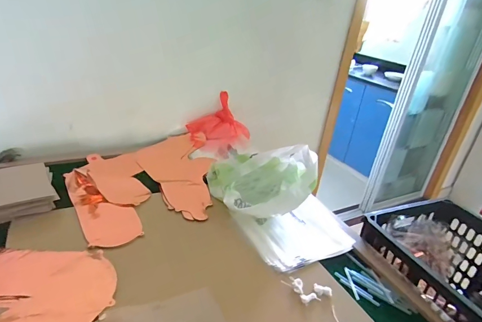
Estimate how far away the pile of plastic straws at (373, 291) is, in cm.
62.9
